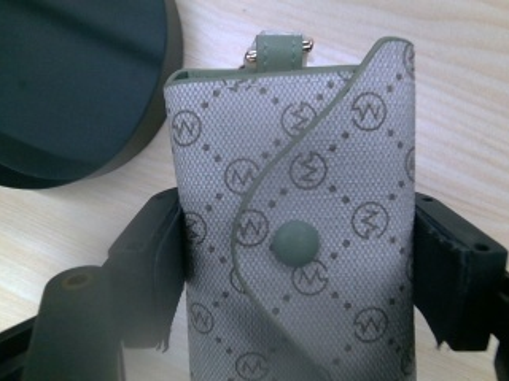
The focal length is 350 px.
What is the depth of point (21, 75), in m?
0.196
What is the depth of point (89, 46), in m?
0.191
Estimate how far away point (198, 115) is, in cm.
7.8
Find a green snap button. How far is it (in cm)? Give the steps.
Position in the image: (295, 243)
Opposite edges: (272, 243), (318, 243)
Size in the image = 318 - 272 = 46 px
Actual size: about 1.0 cm
Distance from the camera = focal length * actual size / size in the image = 350 * 1.0 / 46 = 7.6 cm
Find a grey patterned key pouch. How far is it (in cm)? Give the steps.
Position in the image: (293, 134)
Opposite edges: (183, 207), (412, 207)
Size in the image = 412 - 183 = 229 px
Actual size: about 5.4 cm
Distance from the camera = focal length * actual size / size in the image = 350 * 5.4 / 229 = 8.3 cm
